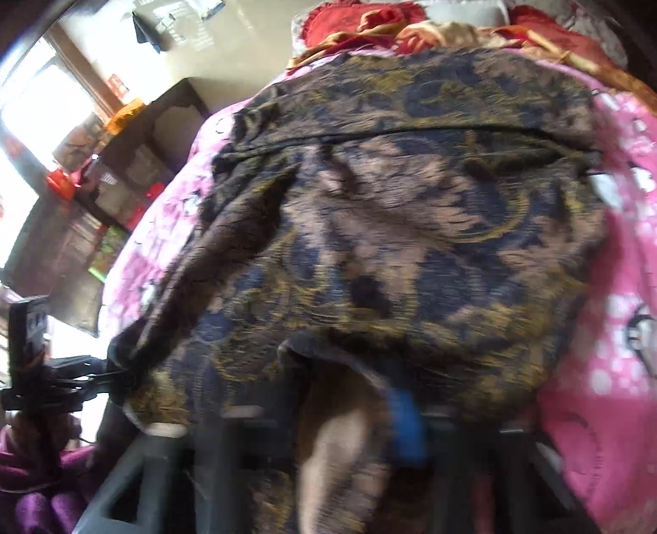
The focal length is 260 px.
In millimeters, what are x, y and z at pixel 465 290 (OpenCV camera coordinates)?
(72, 11, 123)

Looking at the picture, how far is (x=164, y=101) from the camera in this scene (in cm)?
115.2

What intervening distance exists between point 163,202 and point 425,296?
405 mm

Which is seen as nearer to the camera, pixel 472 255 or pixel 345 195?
pixel 472 255

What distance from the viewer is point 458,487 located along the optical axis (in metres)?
0.039

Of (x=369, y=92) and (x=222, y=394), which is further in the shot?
(x=369, y=92)

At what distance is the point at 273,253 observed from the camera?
7.61 inches

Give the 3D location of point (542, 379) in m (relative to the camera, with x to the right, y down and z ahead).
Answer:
(0.103, 0.050, 0.085)

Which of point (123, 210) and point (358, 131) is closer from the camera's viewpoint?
point (358, 131)

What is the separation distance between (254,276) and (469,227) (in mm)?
151

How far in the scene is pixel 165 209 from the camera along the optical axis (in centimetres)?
33.7

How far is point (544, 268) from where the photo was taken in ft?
0.353

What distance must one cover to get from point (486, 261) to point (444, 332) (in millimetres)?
47

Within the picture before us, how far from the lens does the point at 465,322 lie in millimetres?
113

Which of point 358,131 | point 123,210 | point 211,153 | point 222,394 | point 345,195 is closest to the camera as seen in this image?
point 222,394

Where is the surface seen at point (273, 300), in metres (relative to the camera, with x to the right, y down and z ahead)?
(-0.037, 0.022, 0.173)

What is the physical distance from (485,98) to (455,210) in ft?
0.478

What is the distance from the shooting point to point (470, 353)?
0.357 feet

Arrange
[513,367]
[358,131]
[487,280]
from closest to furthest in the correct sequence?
[513,367] → [487,280] → [358,131]

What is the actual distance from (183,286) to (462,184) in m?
0.237

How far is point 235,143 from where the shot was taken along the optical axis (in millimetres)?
311

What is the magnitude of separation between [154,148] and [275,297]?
8.292ft

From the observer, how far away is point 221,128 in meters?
0.438
